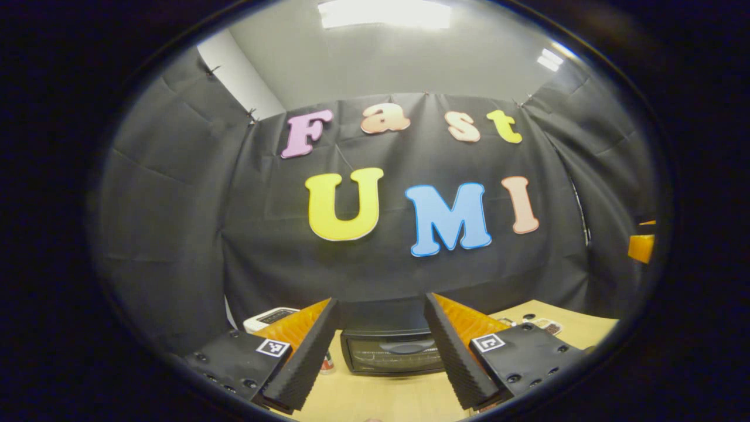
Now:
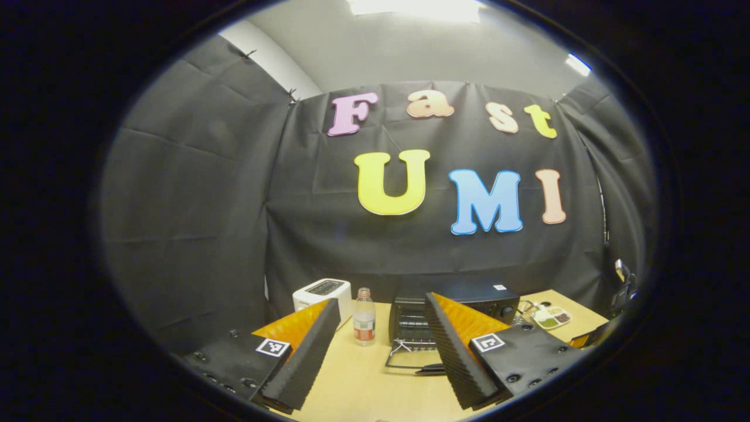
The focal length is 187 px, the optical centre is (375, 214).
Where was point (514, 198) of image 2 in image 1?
[480, 211]
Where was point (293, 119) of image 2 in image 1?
[250, 141]
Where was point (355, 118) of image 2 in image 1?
[308, 138]
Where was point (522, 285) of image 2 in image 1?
[499, 300]
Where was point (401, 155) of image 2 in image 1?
[352, 175]
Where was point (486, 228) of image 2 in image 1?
[451, 247]
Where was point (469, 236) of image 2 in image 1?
[432, 257]
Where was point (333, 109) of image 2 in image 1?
[288, 129]
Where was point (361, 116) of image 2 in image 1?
[314, 135]
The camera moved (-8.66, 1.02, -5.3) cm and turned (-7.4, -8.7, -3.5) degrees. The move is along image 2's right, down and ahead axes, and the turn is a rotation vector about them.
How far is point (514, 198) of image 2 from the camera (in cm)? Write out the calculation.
Match in image 1: (480, 211)
Lens distortion: too large to triangulate
Depth ≈ 70.7 cm
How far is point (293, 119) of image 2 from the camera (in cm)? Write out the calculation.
Match in image 1: (250, 141)
Lens distortion: too large to triangulate
Depth ≈ 104.4 cm
